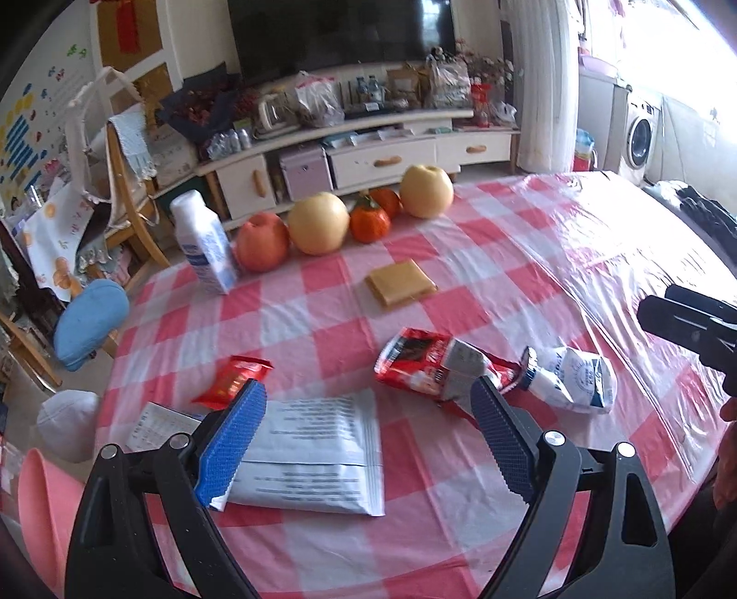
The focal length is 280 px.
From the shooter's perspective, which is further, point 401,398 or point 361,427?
point 401,398

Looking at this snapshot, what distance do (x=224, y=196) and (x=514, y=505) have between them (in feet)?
4.863

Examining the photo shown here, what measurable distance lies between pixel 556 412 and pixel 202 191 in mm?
1564

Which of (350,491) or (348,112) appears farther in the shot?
(348,112)

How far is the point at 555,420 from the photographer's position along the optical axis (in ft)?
0.578

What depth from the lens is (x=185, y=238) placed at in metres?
0.276

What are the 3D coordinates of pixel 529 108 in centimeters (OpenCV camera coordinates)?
(95.1, -117.2, 118.5)

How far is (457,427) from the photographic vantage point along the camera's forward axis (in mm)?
191

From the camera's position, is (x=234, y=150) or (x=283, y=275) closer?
(x=283, y=275)

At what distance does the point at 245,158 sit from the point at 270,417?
50.49 inches

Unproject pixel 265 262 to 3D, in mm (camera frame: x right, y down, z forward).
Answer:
(-132, -53, 338)

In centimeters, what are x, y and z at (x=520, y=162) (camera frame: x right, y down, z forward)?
(96.9, -91.7, 147.7)

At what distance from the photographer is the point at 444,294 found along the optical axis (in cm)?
28.9

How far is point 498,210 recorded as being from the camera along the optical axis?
39.8 cm

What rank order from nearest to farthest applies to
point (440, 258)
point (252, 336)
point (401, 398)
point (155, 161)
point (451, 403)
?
point (451, 403)
point (401, 398)
point (252, 336)
point (440, 258)
point (155, 161)

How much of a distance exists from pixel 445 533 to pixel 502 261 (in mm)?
290

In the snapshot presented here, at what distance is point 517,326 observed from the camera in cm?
24.6

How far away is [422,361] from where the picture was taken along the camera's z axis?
20.2cm

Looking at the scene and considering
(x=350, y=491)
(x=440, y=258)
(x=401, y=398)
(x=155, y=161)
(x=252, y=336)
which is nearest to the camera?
(x=350, y=491)

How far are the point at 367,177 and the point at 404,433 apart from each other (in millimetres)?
1353

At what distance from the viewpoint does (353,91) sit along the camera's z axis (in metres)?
1.238

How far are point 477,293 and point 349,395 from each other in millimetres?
168

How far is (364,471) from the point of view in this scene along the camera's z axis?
0.550ft
